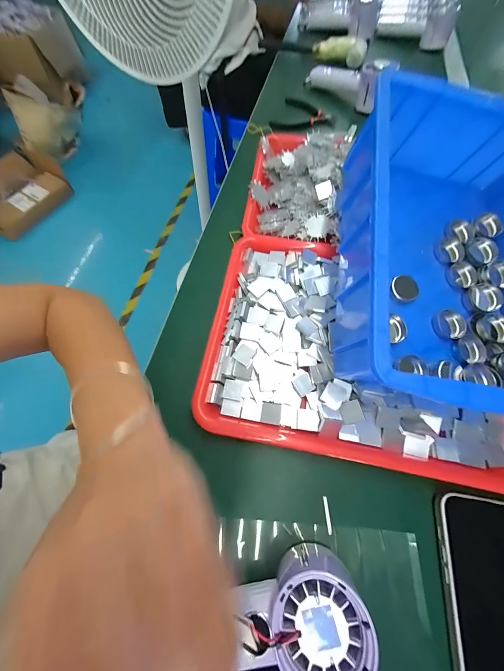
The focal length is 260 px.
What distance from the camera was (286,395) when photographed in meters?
0.289

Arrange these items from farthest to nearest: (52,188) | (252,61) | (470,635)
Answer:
(52,188) > (252,61) > (470,635)

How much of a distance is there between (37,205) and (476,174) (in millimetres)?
1746

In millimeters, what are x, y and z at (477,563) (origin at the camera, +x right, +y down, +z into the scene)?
(209, 212, 258)

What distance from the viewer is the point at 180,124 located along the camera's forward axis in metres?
1.465

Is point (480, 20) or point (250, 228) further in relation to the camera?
point (480, 20)

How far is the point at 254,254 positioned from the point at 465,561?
1.279 ft

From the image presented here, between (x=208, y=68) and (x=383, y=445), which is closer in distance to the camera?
(x=383, y=445)

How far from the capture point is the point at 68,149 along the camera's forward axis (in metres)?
1.494

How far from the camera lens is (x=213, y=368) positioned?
0.286 meters

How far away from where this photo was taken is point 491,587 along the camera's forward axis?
247 millimetres

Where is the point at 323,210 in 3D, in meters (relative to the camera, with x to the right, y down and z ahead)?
(0.098, -0.173, 0.367)

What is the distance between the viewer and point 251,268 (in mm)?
346

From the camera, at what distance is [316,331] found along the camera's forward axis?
0.999 feet

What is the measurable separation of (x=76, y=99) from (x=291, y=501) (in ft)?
6.455

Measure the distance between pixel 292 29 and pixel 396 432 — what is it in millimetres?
1065

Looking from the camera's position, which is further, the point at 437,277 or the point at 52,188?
the point at 52,188

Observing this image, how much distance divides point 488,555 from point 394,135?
429 millimetres

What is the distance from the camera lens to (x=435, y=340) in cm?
28.3

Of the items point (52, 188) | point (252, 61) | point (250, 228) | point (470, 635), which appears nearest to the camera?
point (470, 635)

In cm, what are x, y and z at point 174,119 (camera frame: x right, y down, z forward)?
(-42.8, -118.7, 141.4)

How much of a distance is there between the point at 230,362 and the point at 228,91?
1.114 metres

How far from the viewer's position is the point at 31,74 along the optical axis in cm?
156.4
